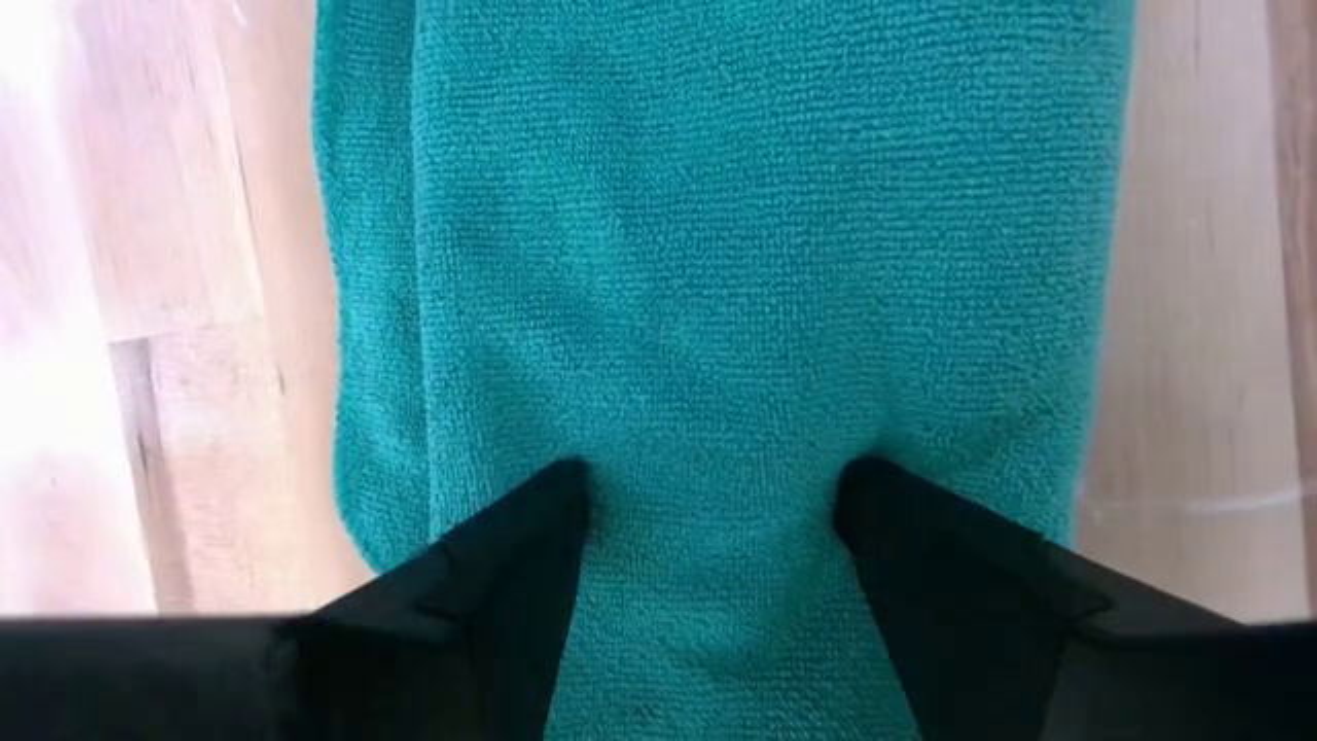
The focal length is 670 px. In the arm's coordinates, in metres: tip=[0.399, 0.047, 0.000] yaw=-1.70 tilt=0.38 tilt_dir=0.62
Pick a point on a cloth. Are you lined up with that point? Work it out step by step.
Cloth: pixel (710, 556)
Spot straight below the gripper: (725, 493)
Gap right in the image ≈ -0.002 m
Gap up in the image ≈ -0.010 m
Image right, in the arm's axes = (cos(yaw), sin(yaw)) = (cos(-1.70), sin(-1.70)) = (-0.129, -0.992)
Image up, in the arm's axes = (-sin(yaw), cos(yaw)) = (0.992, -0.129)
Move = gap right × image right + gap up × image up = -0.002 × (-0.129, -0.992) + (-0.010) × (0.992, -0.129) = (-0.010, 0.003) m
New position = tip + move = (0.399, 0.047) + (-0.010, 0.003) = (0.389, 0.050) m
Distance to move = √((-0.010)² + 0.003²) = 0.010 m
Lined up (within 0.02 m)? 0.010 < 0.02, so yes
